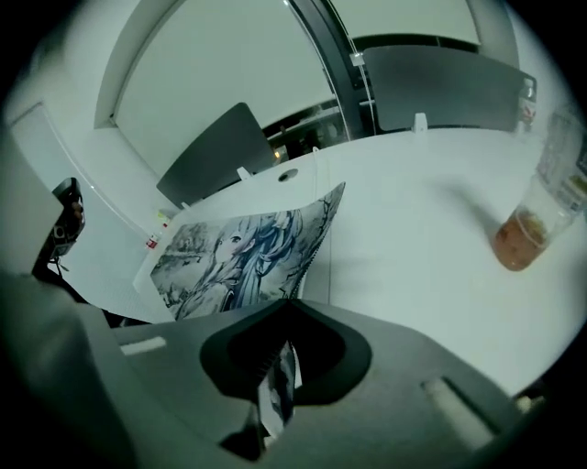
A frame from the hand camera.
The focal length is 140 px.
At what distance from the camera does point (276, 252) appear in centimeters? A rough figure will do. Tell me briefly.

It's about 23cm away.

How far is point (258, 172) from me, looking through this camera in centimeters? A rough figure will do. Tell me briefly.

53cm from the camera.

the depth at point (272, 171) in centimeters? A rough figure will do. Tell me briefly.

About 47cm from the camera.

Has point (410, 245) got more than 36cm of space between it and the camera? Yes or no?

No.

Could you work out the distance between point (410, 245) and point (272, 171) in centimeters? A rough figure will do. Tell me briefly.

That's roughly 46cm.

